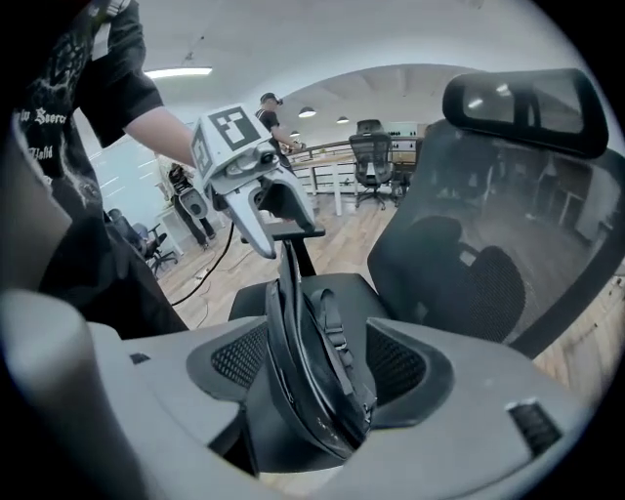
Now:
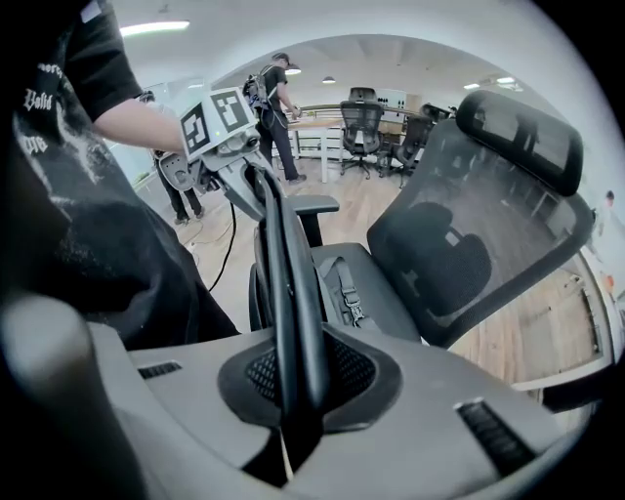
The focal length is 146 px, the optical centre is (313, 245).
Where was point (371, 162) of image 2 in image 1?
[386, 193]
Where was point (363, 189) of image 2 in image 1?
[378, 220]
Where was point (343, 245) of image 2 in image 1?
[336, 275]
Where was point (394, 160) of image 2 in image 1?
[407, 188]
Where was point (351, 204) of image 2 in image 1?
[365, 235]
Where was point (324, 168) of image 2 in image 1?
[338, 201]
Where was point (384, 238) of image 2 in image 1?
[386, 265]
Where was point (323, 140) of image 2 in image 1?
[335, 175]
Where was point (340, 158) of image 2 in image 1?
[355, 192]
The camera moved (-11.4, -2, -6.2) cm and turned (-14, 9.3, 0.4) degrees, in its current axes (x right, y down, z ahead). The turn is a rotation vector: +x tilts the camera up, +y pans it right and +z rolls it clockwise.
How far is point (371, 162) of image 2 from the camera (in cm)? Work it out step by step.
Same point in image 1: (386, 193)
Lens distortion: too large to triangulate
Estimated depth ≈ 223.5 cm
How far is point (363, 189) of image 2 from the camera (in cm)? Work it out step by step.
Same point in image 1: (378, 220)
Lens distortion: small
Corrected for the turn = (378, 220) rotated by (14, -9.3, -0.4) degrees = (355, 183)
Disparity in x = 355 − 363 = -8 px, too small to triangulate
Estimated depth ≈ 170.4 cm
